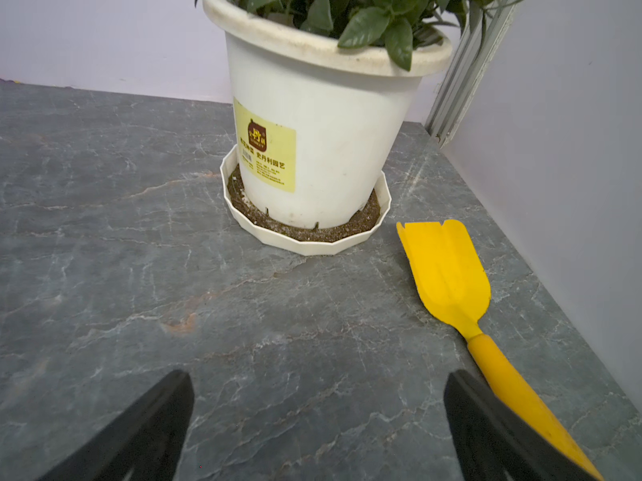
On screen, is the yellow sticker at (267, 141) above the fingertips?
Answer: yes
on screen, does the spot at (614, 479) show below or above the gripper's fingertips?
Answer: below
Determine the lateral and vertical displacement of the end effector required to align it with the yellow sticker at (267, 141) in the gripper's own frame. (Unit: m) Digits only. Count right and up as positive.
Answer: (-0.034, 0.059)
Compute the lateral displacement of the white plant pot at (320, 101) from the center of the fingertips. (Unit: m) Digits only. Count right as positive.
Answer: 0.002
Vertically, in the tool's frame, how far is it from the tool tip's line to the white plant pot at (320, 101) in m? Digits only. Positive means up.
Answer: 0.083
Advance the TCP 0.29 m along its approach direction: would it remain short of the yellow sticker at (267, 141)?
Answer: no
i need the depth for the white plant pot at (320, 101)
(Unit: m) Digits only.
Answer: 0.155
